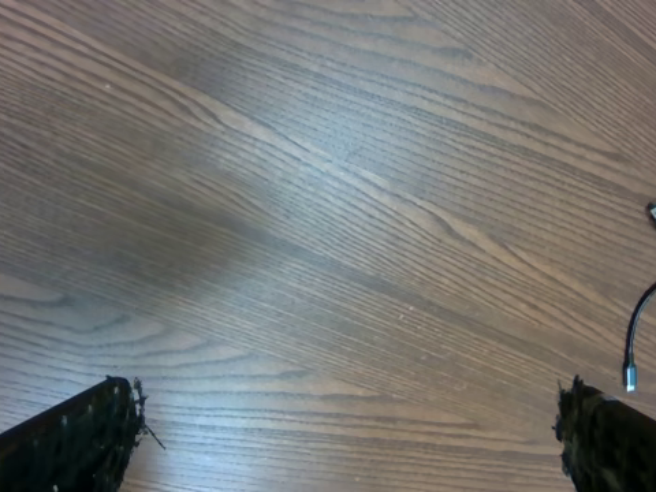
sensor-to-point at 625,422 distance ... 7 centimetres
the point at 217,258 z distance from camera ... 33 centimetres
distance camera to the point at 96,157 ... 30 centimetres
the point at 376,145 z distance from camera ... 34 centimetres
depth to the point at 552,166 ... 38 centimetres
